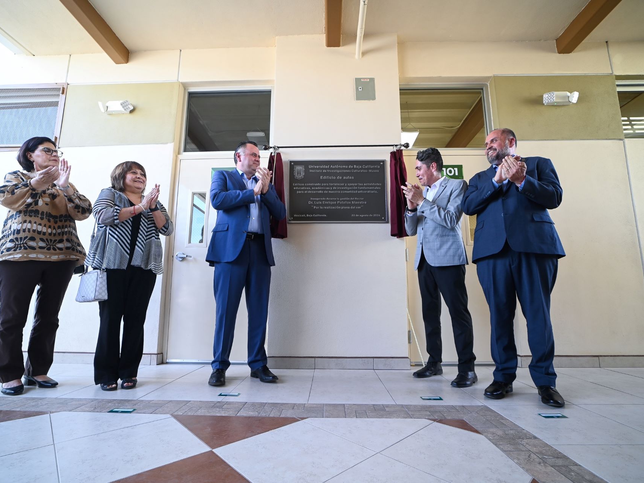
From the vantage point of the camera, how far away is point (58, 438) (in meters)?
1.25

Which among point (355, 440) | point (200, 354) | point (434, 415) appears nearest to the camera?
point (355, 440)

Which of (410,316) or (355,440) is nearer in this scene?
(355,440)

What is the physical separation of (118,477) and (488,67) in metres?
4.18

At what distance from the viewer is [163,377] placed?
8.07ft

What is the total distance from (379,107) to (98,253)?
2611mm

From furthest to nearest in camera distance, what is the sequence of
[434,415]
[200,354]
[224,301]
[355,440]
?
[200,354] → [224,301] → [434,415] → [355,440]

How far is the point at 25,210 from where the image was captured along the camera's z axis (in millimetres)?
2037

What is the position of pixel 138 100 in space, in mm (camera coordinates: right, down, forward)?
(-1877, -1435, 3532)

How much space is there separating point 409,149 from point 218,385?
2723 millimetres

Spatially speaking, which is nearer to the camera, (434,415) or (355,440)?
(355,440)

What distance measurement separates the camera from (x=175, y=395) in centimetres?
194

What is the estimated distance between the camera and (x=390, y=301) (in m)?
3.05

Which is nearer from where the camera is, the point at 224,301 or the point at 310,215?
the point at 224,301

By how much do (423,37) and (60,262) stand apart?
3689mm

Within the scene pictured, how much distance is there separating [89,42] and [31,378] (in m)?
3.21

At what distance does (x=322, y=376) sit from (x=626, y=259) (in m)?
2.95

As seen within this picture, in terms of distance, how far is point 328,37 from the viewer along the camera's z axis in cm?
330

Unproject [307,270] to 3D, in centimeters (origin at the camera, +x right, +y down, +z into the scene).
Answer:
(-13, 25, 309)

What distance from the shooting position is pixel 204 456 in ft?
3.71

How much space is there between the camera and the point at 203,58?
360 centimetres

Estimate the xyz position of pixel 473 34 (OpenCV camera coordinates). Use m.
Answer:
(1.48, -2.03, 3.55)

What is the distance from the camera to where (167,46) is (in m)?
3.58
